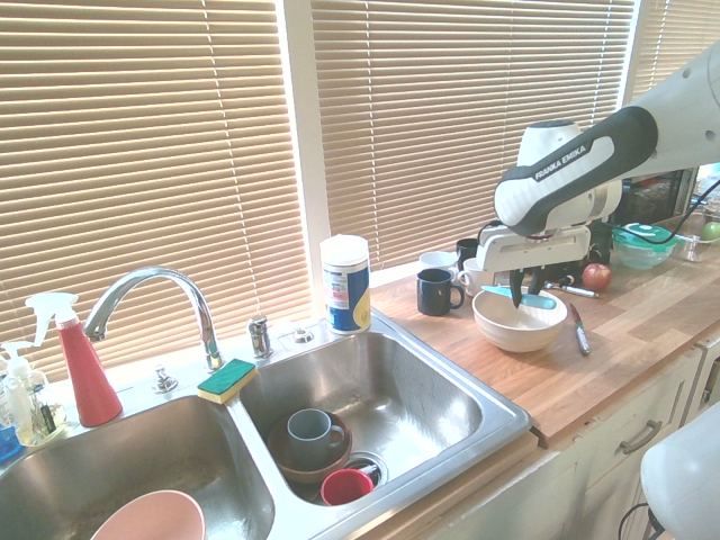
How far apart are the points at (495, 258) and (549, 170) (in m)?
0.26
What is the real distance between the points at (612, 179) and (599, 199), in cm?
12.9
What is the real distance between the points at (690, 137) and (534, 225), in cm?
20.5
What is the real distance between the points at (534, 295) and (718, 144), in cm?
46.5
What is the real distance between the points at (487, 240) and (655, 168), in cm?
32.1
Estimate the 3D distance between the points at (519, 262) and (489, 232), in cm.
8.2
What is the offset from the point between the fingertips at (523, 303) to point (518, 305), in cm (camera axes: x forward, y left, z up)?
-1.3, 1.6, -0.3
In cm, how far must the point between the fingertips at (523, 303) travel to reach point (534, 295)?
3.0
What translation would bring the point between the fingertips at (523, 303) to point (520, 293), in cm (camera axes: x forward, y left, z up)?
-2.8, 1.7, 2.1
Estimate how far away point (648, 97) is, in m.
0.45
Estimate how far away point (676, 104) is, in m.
0.42
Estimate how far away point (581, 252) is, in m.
0.80
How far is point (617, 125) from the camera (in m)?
0.46
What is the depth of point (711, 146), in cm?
42.0
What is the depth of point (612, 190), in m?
0.61
